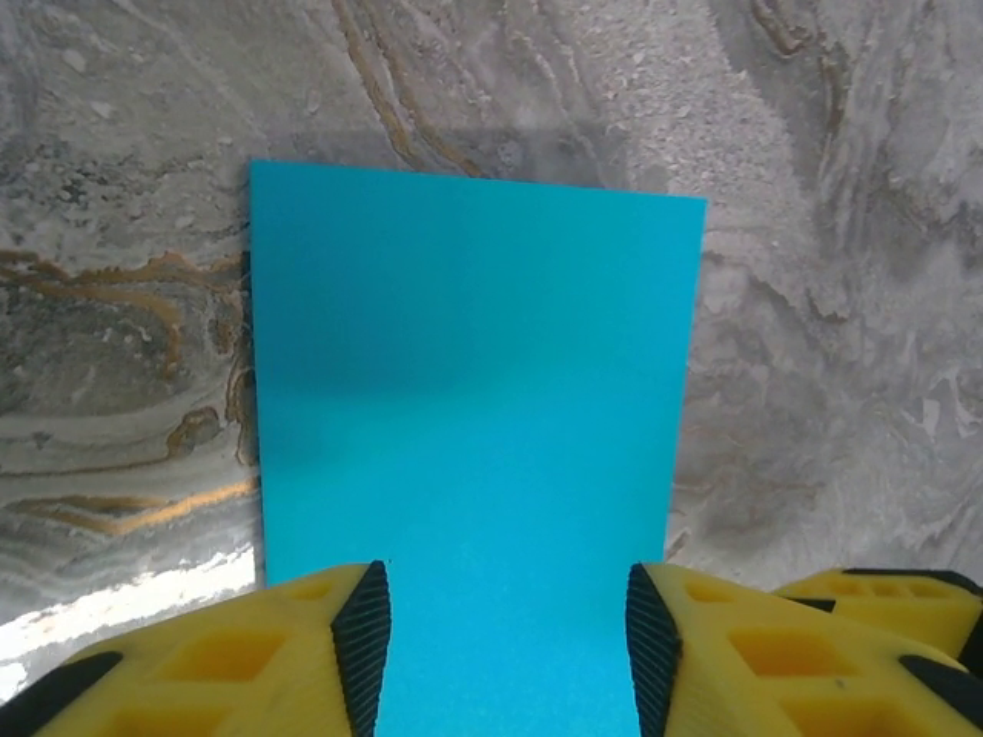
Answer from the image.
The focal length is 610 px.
**Question:** Distance from the jaw tips to the thin cyan-blue paper sheet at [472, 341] along the approach axis?
**Answer:** 1.8 in in the pointing direction.

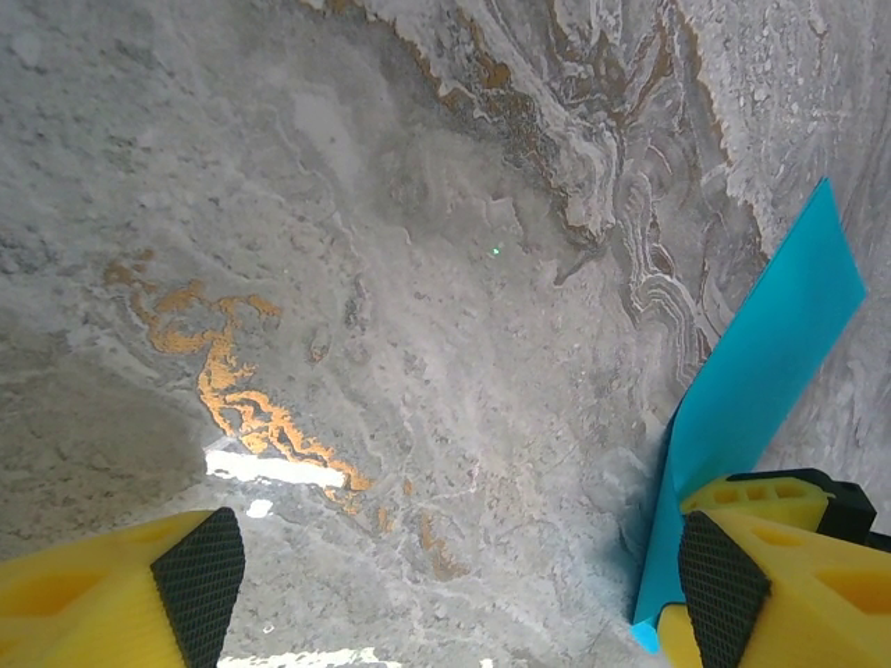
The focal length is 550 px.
**Question:** Distance from the jaw tips to the thin cyan-blue paper sheet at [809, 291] along the approach axis?
**Answer:** 5.7 in in the pointing direction.

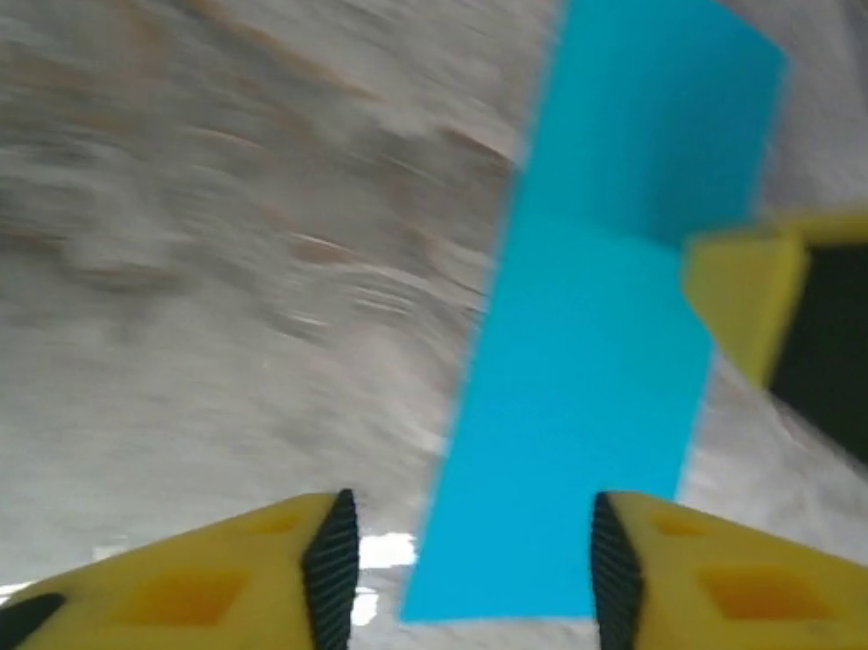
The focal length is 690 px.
**Question:** Distance from the jaw tips to the thin cyan-blue paper sheet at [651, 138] along the approach axis?
**Answer:** 5.1 in in the pointing direction.

